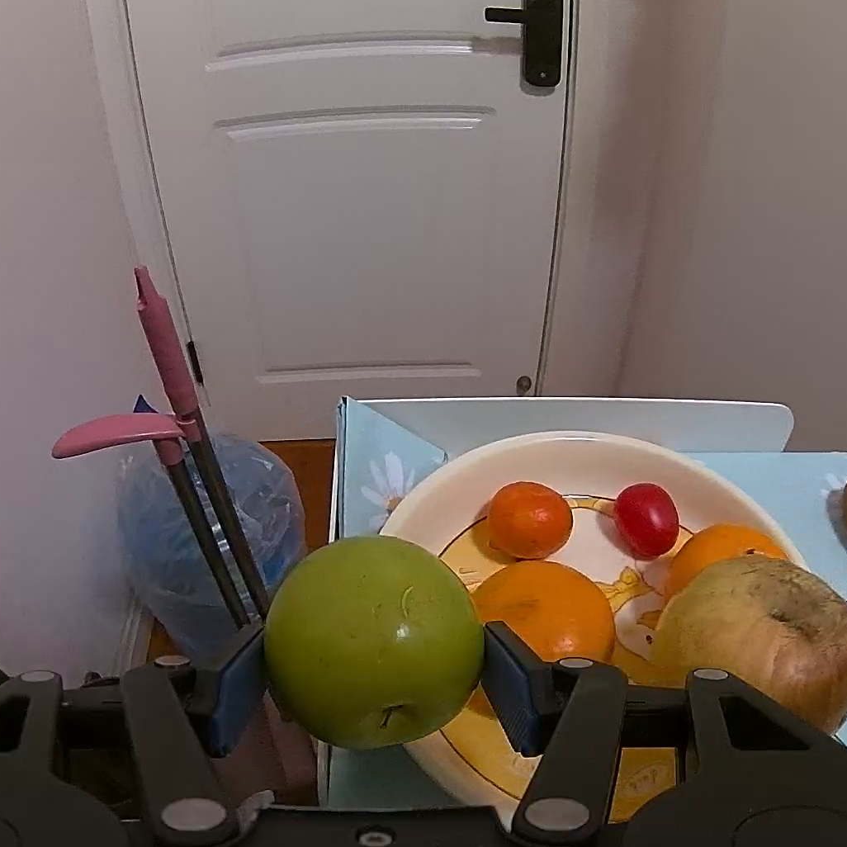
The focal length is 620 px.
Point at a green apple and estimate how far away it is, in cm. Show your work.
Position in the image: (372, 631)
Edges: (266, 660), (478, 621)
Span in pixels = sqrt((478 - 266)^2 + (660 - 621)^2) = 216 px
Actual span ≈ 4.8 cm
Depth = focal length * actual span / span in pixels = 620 * 4.8 / 216 = 13.8 cm
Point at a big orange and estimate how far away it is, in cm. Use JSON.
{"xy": [716, 542], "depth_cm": 22.4}
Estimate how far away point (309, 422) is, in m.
1.456
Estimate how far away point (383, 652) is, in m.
0.124
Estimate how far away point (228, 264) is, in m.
1.149
